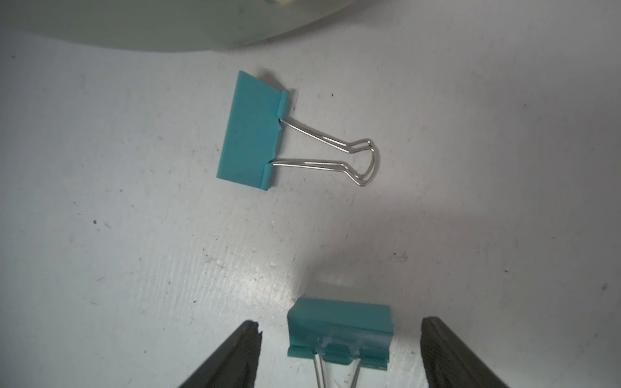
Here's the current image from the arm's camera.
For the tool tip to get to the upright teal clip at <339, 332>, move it 0.3 cm right, 0.4 cm down and 0.0 cm forward.
